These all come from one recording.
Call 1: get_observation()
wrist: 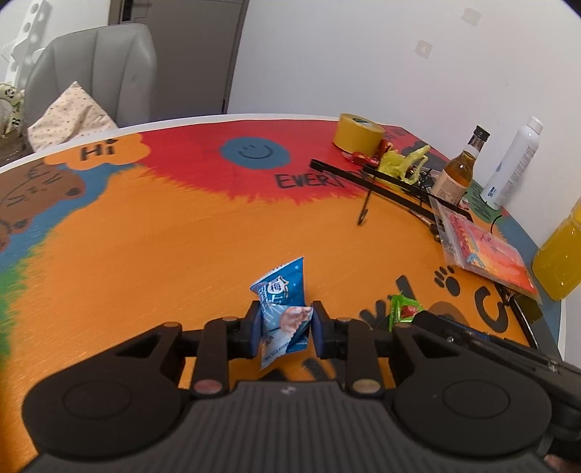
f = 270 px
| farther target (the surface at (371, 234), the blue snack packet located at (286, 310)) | the surface at (371, 234) |
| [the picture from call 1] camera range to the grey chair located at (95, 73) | 57.7 centimeters |
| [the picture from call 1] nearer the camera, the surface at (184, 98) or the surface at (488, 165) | the surface at (488, 165) |
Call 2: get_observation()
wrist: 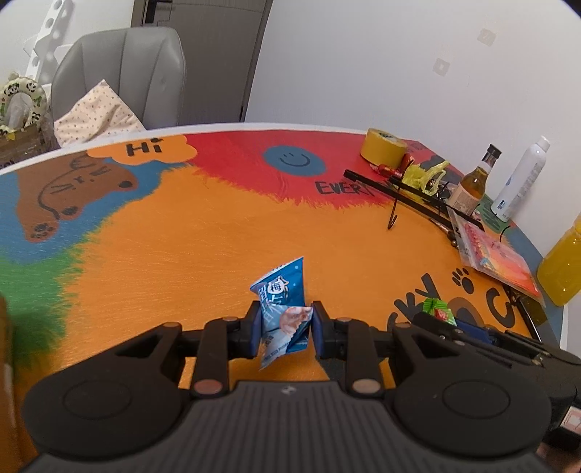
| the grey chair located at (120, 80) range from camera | 65.6 centimeters |
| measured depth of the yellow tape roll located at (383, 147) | 43.4 centimeters |
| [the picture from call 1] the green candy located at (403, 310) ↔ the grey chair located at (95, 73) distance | 101.3 centimeters |
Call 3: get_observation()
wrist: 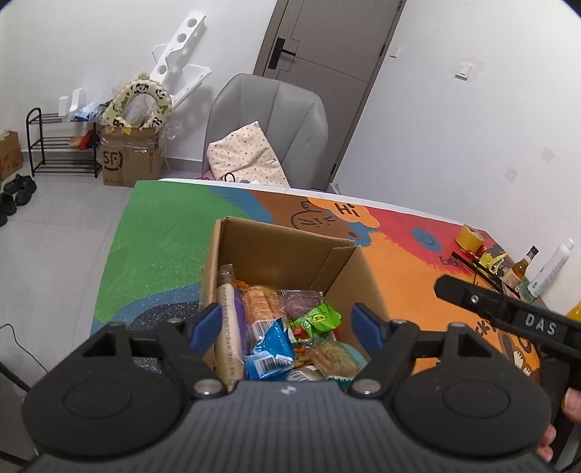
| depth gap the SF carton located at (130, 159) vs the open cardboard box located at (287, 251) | 113.8 centimeters |
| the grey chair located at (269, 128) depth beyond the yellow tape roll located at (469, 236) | 39.9 centimeters |
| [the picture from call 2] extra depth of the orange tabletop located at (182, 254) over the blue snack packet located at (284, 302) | 7.5 centimeters |
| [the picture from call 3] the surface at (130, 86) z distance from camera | 112.3 centimeters |
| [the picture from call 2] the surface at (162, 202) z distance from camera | 26.2 centimeters |
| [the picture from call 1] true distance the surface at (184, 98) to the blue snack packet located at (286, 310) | 190.0 centimeters |
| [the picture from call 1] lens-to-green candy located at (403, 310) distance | 20.1 centimeters |
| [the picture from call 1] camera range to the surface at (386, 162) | 37.4 centimeters |
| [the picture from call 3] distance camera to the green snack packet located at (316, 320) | 26.3 centimeters |
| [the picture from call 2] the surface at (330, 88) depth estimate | 107.4 centimeters |
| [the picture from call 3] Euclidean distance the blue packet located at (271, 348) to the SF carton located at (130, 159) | 167.1 centimeters |
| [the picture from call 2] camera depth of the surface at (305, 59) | 115.7 centimeters |
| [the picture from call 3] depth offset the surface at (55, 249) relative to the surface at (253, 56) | -44.4 centimeters |
